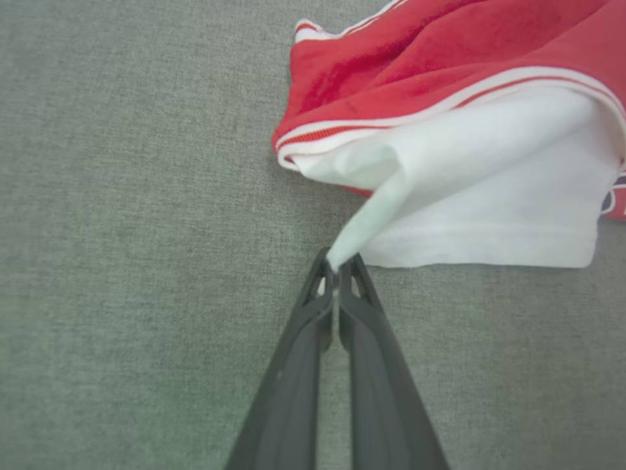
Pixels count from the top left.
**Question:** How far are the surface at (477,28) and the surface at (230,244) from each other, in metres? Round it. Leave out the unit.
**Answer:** 0.15

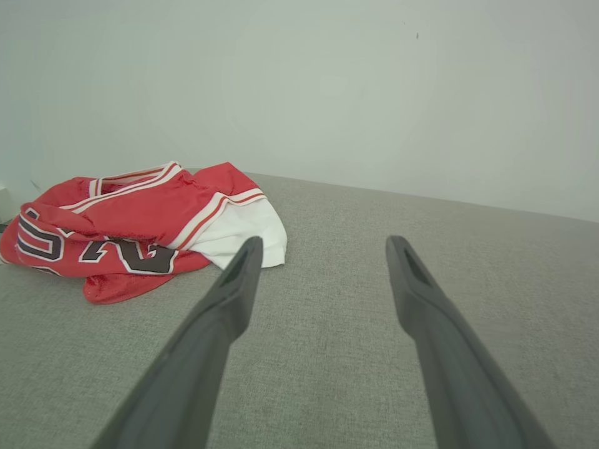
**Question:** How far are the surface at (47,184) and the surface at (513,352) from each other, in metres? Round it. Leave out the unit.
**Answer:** 1.02

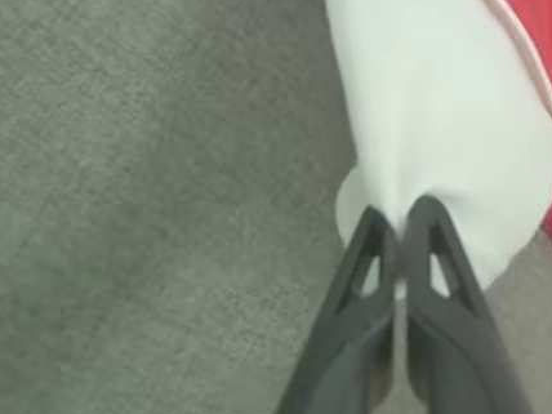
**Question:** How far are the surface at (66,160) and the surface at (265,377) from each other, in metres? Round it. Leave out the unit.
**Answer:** 0.07

